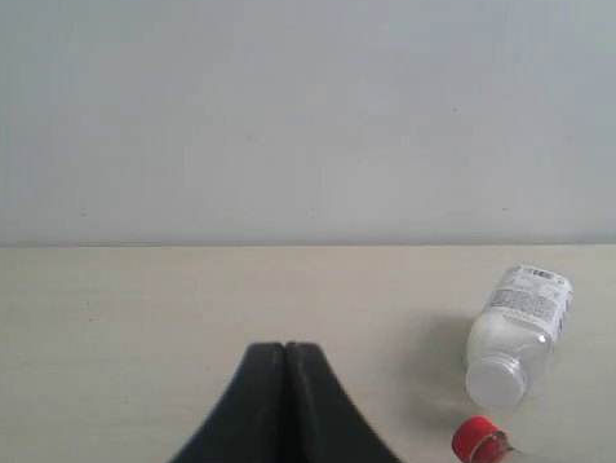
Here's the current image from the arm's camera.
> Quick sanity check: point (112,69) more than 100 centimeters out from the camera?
No.
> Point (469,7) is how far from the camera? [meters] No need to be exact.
0.66 meters.
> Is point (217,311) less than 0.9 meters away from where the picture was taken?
Yes.
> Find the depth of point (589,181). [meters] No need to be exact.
0.79 meters.
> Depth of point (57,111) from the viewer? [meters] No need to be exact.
0.62 meters.
